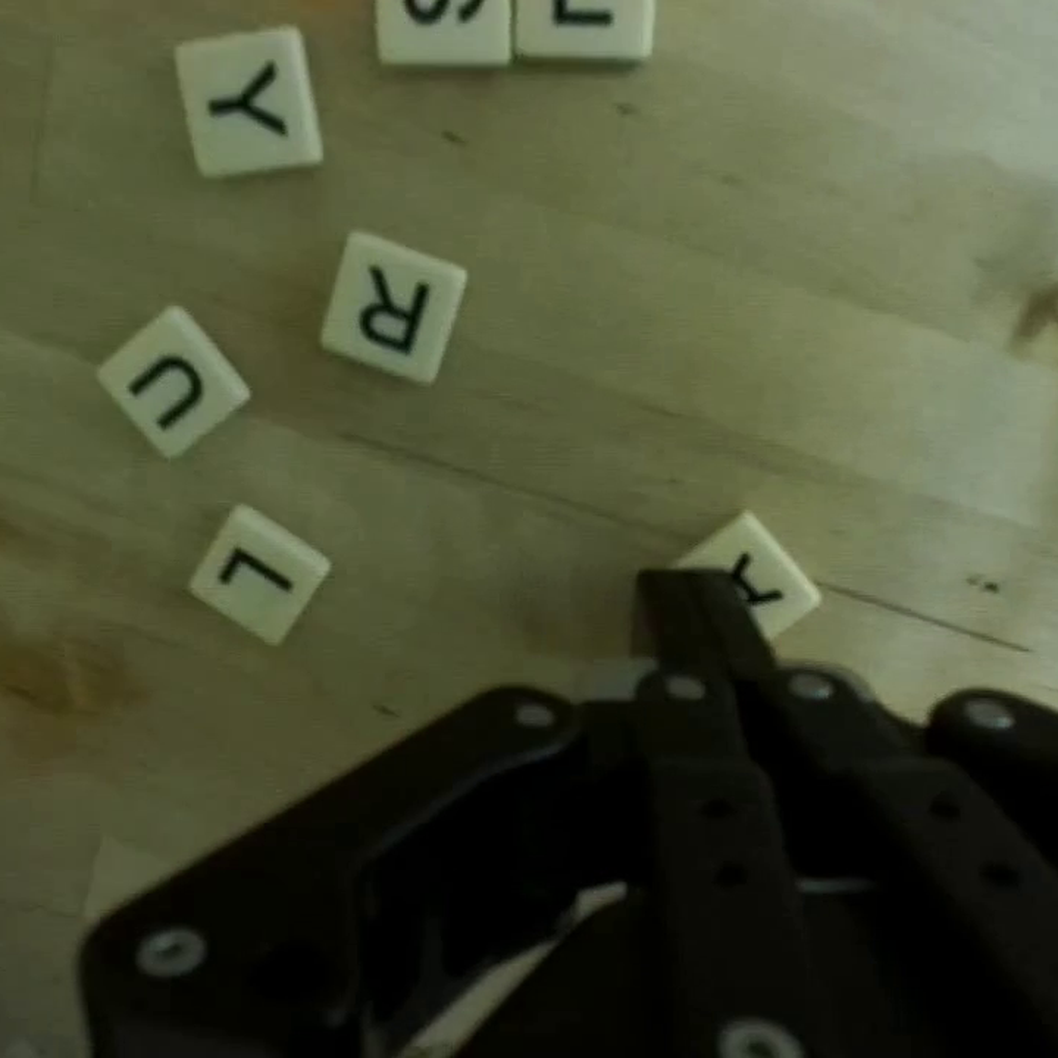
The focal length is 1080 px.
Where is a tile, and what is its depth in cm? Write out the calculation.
Location: (394, 306)
Endpoints: (334, 288), (451, 327)
Size in pixels = √((451 - 334)² + (327 - 288)²) = 123 px
Physical size ≈ 1.9 cm
Depth = focal length · physical size / size in pixels = 1080 · 1.9 / 123 = 16.7 cm
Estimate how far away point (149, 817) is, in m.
0.209
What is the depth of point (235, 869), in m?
0.095
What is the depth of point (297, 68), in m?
0.153
